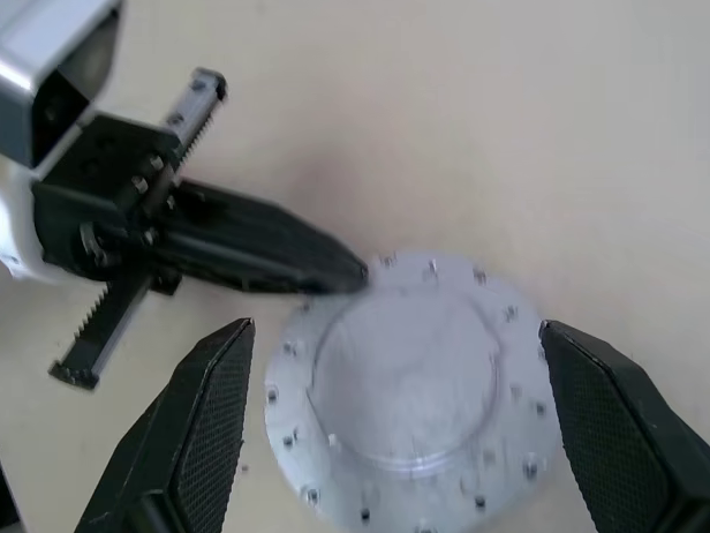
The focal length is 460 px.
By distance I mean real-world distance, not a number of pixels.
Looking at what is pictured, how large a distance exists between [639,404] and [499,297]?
85mm

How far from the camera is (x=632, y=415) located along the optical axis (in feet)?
0.229

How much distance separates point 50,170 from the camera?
129mm

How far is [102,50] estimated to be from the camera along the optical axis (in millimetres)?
119

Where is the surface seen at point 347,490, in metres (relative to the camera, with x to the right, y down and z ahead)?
(-0.002, 0.065, 0.130)

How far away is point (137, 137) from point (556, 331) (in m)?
0.130

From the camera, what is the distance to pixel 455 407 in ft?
0.430

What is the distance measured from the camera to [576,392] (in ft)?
0.279

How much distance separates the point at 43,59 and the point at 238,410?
0.087 meters

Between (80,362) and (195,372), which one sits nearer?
(195,372)

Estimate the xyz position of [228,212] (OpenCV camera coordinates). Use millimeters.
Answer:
(-41, -17, 148)

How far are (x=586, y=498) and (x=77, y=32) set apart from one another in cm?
14.3

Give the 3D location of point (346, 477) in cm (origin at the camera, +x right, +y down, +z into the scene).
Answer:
(-0.2, 6.1, 13.2)

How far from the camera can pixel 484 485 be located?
0.125 meters

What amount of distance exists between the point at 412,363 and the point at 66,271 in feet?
0.394

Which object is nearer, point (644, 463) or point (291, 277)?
point (644, 463)

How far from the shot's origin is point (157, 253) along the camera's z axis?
0.488ft

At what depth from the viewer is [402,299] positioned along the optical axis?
15.4 cm

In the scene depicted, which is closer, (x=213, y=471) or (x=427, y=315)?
(x=213, y=471)

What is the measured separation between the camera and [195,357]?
8.2 centimetres

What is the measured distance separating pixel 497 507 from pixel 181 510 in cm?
9.5
